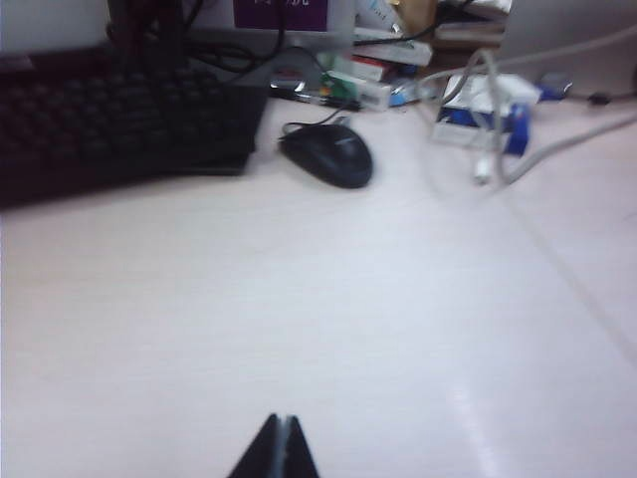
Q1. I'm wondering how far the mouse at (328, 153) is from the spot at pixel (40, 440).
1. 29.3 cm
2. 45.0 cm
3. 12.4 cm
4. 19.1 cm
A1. 1

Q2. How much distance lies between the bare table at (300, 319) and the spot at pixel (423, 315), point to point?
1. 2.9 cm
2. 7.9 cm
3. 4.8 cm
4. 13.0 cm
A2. 2

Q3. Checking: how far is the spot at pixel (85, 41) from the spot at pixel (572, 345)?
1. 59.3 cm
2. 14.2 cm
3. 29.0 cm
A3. 1

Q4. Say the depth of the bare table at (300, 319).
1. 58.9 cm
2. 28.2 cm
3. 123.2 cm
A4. 2

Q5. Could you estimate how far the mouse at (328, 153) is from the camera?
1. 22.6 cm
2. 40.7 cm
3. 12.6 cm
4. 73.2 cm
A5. 2

